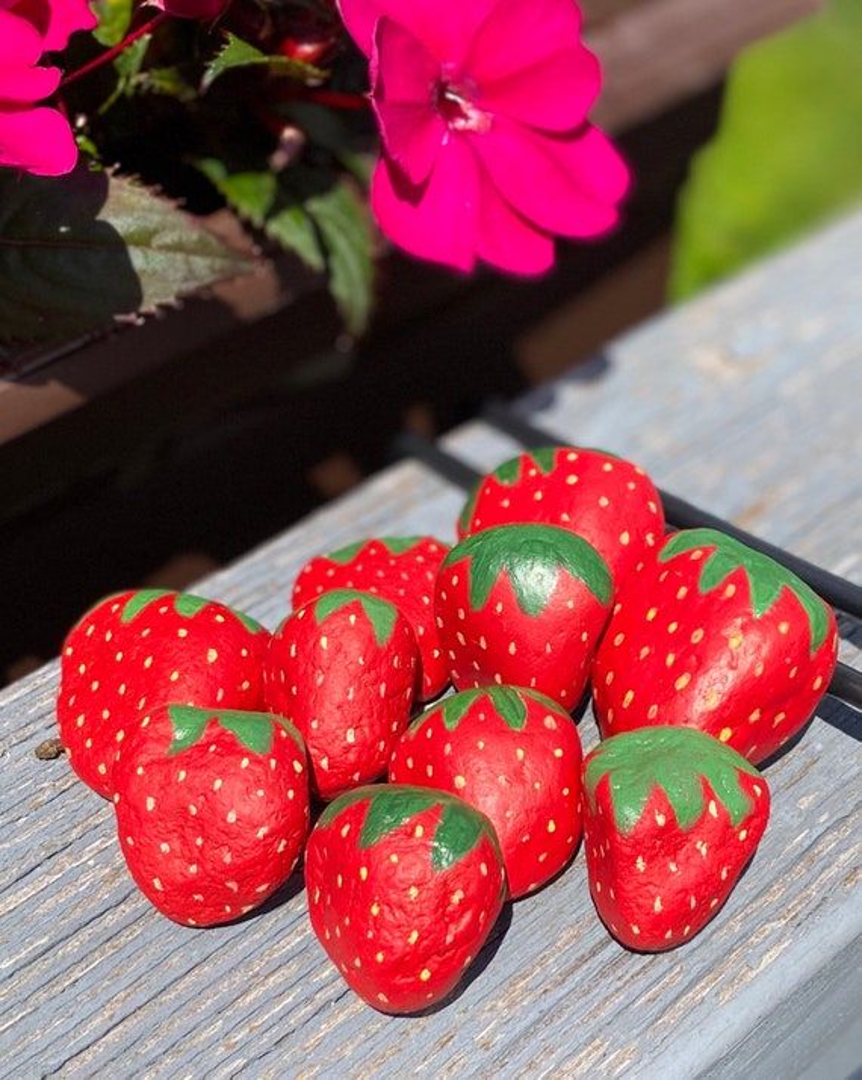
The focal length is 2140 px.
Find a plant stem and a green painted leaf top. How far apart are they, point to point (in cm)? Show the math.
Plant stem: pixel (114, 50), depth: about 39.7 cm
Green painted leaf top: pixel (669, 775), depth: about 34.6 cm
Offset across the image: about 16.2 cm
Depth offset = 39.7 - 34.6 = 5.1 cm
Total distance = sqrt(offset across the image^2 + depth offset^2) = sqrt(16.2^2 + 5.1^2) = 17.0 cm
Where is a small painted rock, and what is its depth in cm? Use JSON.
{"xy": [714, 648], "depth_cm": 36.0}
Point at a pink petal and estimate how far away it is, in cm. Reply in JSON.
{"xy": [406, 99], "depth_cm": 39.2}
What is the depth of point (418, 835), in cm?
33.9
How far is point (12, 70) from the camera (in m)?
0.373
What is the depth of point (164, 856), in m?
0.351
